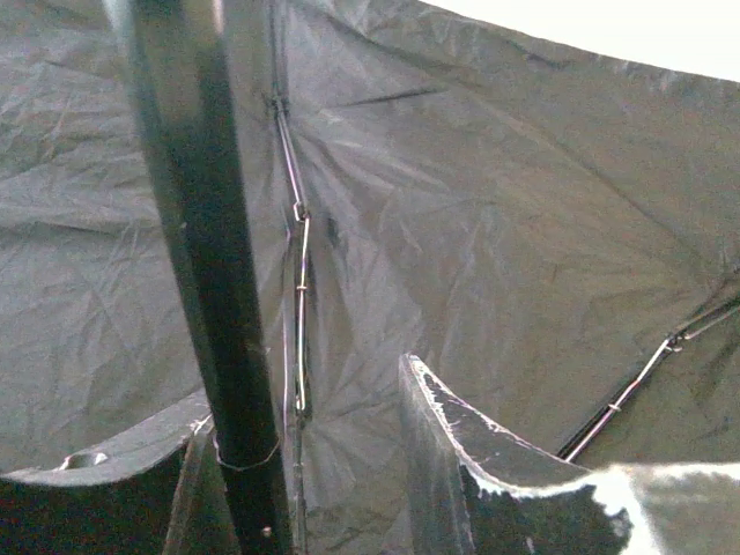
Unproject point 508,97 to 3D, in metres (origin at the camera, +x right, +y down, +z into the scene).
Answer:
(0.120, -0.157, 0.437)

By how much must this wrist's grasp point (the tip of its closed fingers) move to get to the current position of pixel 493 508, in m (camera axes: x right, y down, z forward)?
(0.023, -0.001, -0.097)

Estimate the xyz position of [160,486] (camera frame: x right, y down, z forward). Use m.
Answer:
(-0.028, 0.028, 0.066)

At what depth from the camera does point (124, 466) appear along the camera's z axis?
0.066 m

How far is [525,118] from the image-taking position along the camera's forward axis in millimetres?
439

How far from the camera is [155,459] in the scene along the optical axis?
7.0 cm

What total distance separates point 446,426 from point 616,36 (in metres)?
0.471

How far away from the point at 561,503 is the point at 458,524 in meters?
0.029

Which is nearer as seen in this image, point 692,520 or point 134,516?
point 692,520

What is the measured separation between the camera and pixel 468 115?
0.435 metres

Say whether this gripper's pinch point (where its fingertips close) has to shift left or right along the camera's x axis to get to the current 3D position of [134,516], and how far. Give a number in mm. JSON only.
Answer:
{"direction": "left", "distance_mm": 18}

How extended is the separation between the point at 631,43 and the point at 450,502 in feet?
1.618

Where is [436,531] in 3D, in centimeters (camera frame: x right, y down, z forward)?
(1.1, 4.4, 8.6)

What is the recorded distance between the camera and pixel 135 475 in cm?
6.1

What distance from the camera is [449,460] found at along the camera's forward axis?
75 mm

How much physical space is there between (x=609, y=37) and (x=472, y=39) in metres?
0.127

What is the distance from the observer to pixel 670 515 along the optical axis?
0.031 m

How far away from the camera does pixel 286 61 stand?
16.99 inches

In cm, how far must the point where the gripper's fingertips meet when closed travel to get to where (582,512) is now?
11.3

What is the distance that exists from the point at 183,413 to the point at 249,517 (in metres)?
0.024

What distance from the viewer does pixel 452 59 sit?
429 millimetres

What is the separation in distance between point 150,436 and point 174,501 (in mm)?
16
